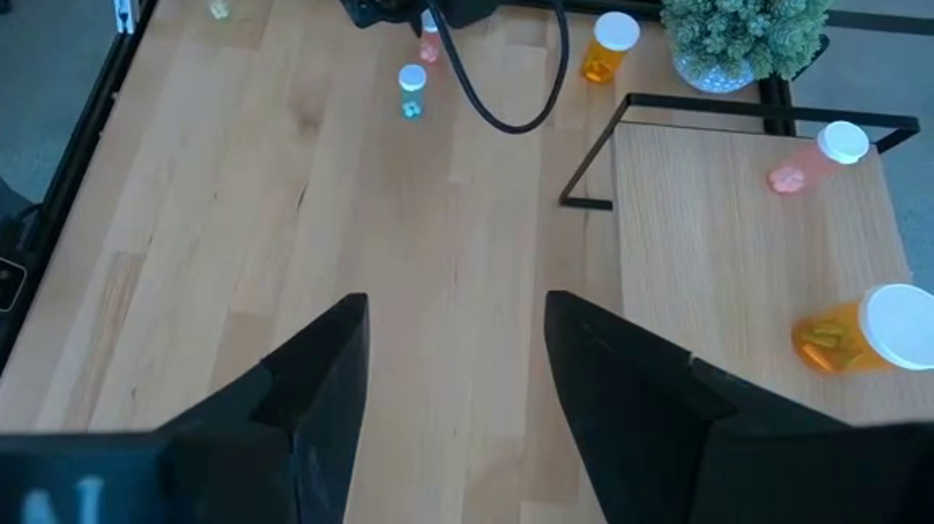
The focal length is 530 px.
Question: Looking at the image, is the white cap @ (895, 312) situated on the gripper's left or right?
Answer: right

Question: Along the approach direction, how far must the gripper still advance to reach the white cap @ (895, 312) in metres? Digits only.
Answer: 0.145

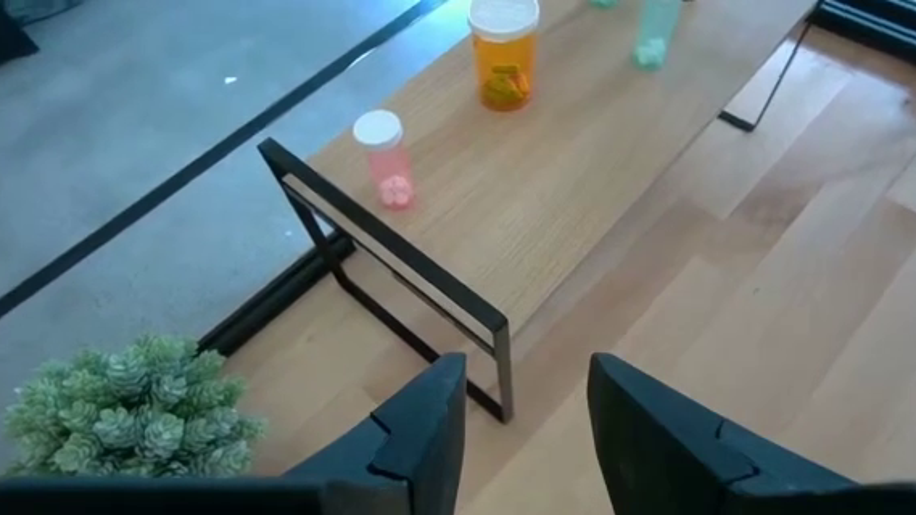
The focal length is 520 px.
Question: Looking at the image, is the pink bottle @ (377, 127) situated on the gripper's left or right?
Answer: left

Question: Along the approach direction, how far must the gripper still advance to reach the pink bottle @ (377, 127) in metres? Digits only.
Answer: 0.204

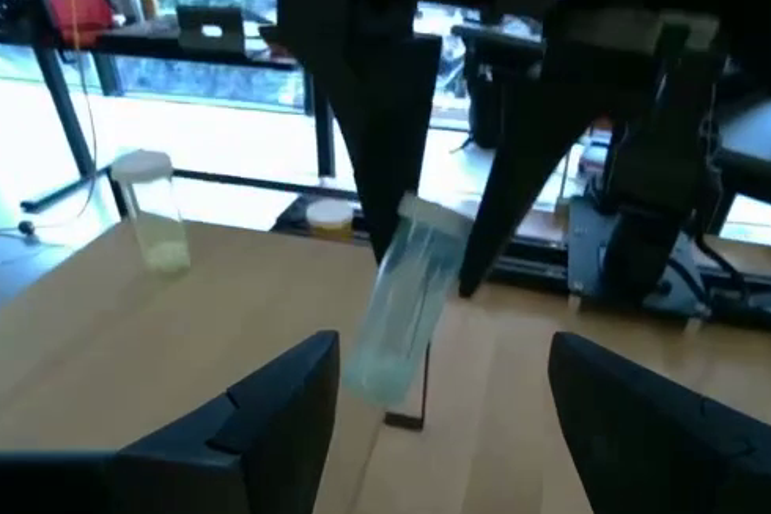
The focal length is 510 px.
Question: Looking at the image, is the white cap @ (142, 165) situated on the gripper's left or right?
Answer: left

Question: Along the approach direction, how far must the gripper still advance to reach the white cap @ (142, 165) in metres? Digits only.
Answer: 0.145

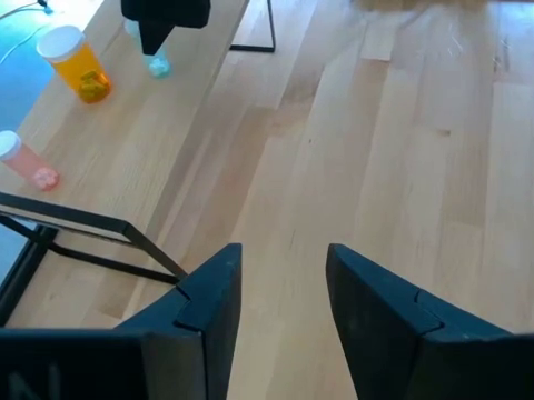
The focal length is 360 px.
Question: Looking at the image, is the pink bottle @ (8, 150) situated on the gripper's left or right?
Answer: left

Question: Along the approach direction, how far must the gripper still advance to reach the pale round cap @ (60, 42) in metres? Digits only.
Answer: 0.272

